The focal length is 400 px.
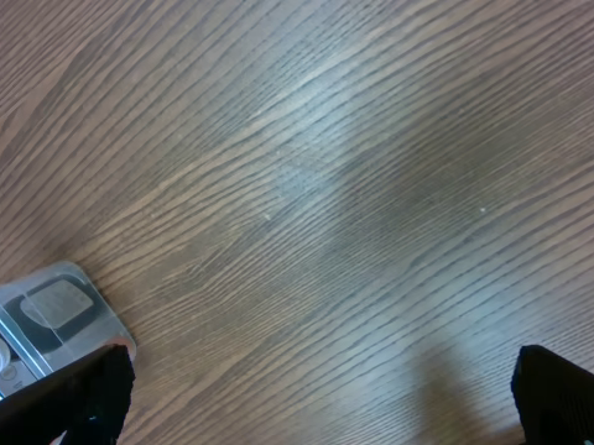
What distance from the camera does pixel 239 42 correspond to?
0.30 m

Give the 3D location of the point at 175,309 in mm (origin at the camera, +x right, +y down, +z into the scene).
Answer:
(-111, 80, 372)

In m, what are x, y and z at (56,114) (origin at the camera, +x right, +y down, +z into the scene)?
(-0.200, -0.090, 0.342)

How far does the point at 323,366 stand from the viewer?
0.36 meters

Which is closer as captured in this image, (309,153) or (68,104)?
(309,153)

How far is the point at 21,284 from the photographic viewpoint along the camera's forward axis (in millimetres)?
317

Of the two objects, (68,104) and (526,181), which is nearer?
(526,181)

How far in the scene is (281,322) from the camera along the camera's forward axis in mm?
357

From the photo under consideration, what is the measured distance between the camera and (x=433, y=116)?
0.29 metres

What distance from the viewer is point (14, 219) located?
37.5 cm

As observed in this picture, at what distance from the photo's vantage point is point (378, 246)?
1.063ft

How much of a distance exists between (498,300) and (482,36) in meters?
0.20

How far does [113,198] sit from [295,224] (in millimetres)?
160

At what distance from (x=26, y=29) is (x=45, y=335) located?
0.24m

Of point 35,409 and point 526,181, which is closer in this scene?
point 35,409

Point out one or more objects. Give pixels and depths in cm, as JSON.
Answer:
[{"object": "container", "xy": [42, 303], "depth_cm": 32.0}]

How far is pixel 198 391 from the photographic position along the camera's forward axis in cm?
39.2

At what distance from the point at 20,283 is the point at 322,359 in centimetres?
25.1
